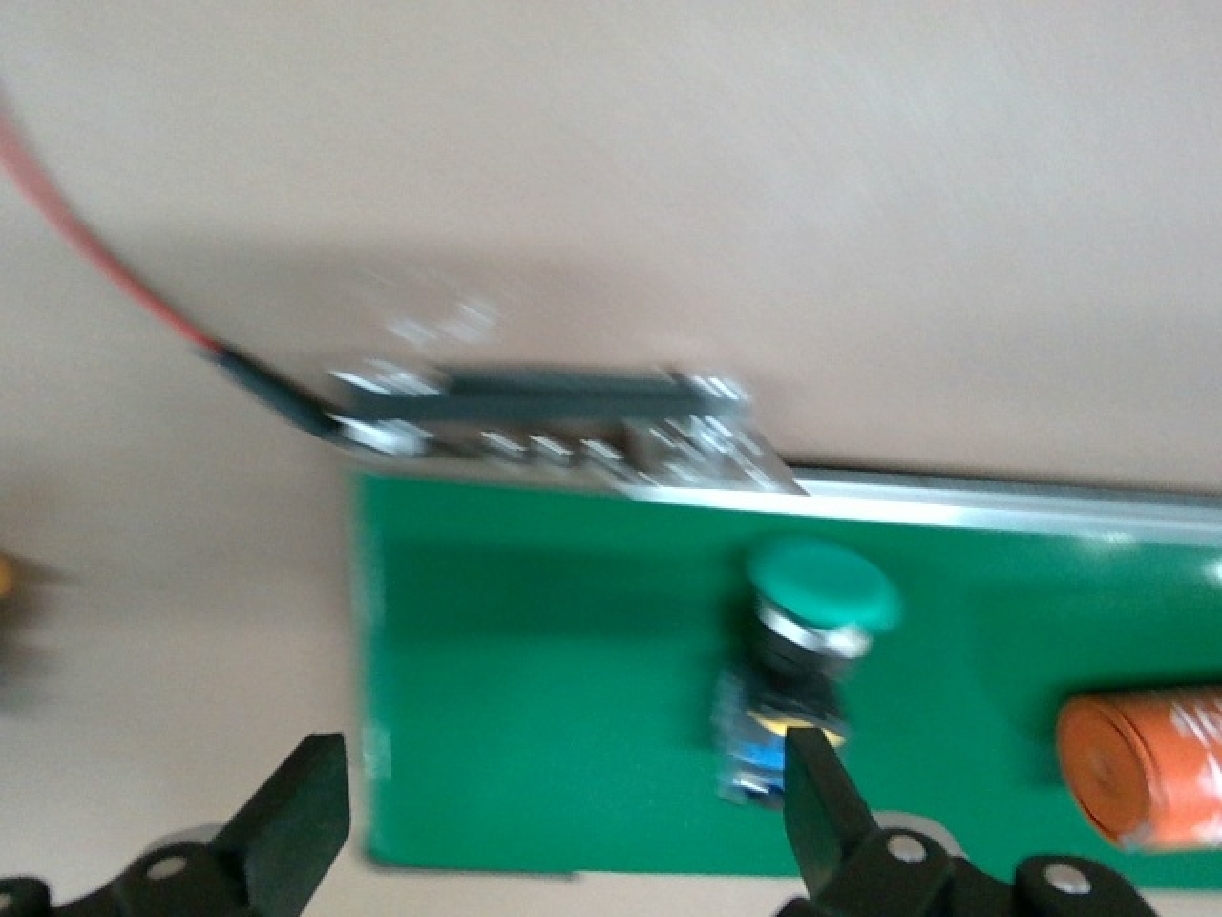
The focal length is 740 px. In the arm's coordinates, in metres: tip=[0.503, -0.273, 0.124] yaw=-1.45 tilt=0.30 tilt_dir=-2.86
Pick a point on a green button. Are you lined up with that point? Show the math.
Green button: pixel (825, 583)
Where the gripper would land: (571, 585)
Gap right in the image ≈ 0.077 m
Gap up in the image ≈ 0.003 m
Image right, in the arm's axes = (cos(yaw), sin(yaw)) = (cos(-1.45), sin(-1.45)) = (0.121, -0.993)
Image up, in the arm's axes = (-sin(yaw), cos(yaw)) = (0.993, 0.121)
Move = gap right * image right + gap up * image up = 0.077 * (0.121, -0.993) + 0.003 * (0.993, 0.121) = (0.012, -0.076) m
New position = tip + move = (0.503, -0.273) + (0.012, -0.076) = (0.515, -0.349) m
Length of the move = sqrt(0.012^2 + (-0.076)^2) = 0.077 m
Lined up (within 0.02 m)? 0.077 >= 0.02, so no
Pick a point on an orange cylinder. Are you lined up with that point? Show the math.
Orange cylinder: pixel (1138, 753)
Where the gripper would land: (571, 585)
Gap right in the image ≈ 0.177 m
Gap up in the image ≈ -0.055 m
Image right, in the arm's axes = (cos(yaw), sin(yaw)) = (cos(-1.45), sin(-1.45)) = (0.121, -0.993)
Image up, in the arm's axes = (-sin(yaw), cos(yaw)) = (0.993, 0.121)
Move = gap right * image right + gap up * image up = 0.177 * (0.121, -0.993) + (-0.055) * (0.993, 0.121) = (-0.033, -0.182) m
New position = tip + move = (0.503, -0.273) + (-0.033, -0.182) = (0.470, -0.455) m
Length of the move = sqrt((-0.033)^2 + (-0.182)^2) = 0.185 m
Lined up (within 0.02 m)? 0.185 >= 0.02, so no
